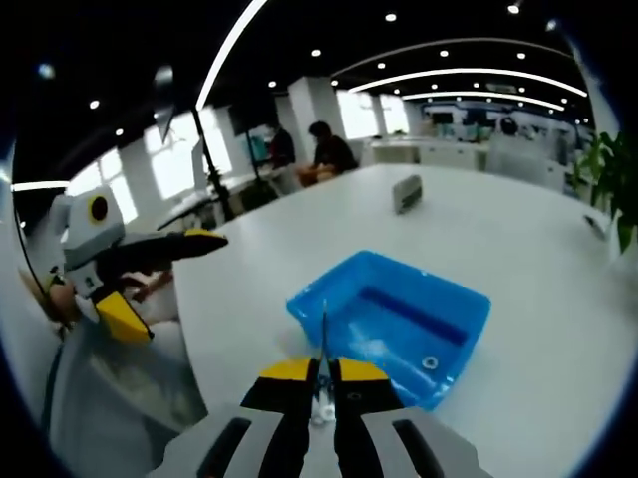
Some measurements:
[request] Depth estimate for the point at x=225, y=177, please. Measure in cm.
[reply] Around 363.9 cm.
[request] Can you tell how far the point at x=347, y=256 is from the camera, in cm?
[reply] Approximately 36.3 cm.
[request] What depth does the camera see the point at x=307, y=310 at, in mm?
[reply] It's roughly 223 mm from the lens.
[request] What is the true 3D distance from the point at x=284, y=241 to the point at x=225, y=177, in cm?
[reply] I get 392.1 cm.
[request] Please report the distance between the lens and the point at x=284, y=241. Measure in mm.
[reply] The camera is 471 mm from the point at x=284, y=241.
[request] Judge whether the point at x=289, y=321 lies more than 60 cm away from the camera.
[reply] no
